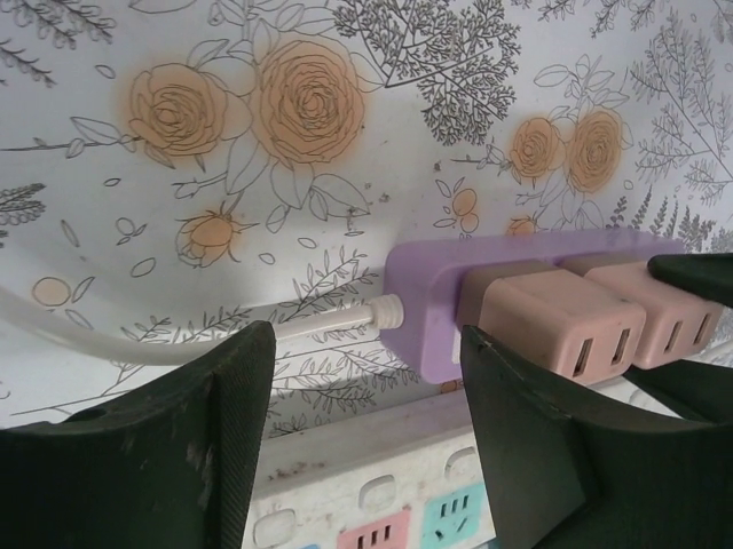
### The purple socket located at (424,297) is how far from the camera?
0.159 meters

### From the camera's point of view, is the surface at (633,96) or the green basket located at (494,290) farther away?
I can't see the green basket here.

